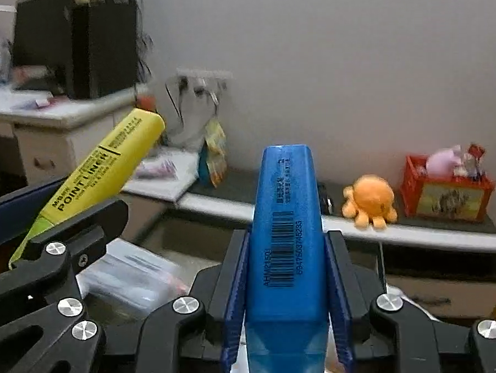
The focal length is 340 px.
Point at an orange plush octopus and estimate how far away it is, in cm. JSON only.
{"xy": [369, 200], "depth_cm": 107.2}
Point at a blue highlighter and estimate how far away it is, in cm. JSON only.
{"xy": [287, 253], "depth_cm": 10.6}
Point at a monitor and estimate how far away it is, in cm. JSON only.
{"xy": [44, 38], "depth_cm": 120.3}
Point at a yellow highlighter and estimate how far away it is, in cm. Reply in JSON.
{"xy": [102, 170], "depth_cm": 14.2}
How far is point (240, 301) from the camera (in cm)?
8.9
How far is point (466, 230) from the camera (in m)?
1.06
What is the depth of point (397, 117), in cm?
126.1
